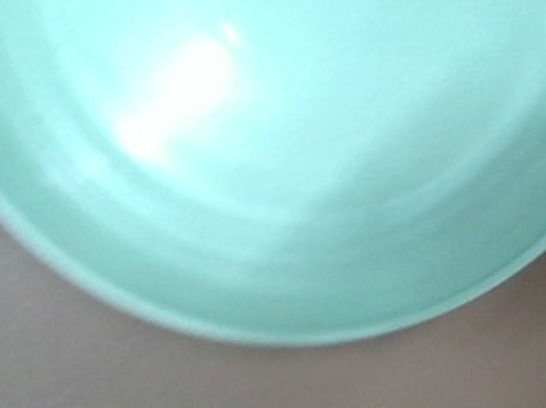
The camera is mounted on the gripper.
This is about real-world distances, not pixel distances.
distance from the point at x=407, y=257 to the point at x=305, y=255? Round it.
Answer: approximately 3 cm
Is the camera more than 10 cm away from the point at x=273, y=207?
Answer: yes
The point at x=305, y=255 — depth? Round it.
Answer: approximately 23 cm
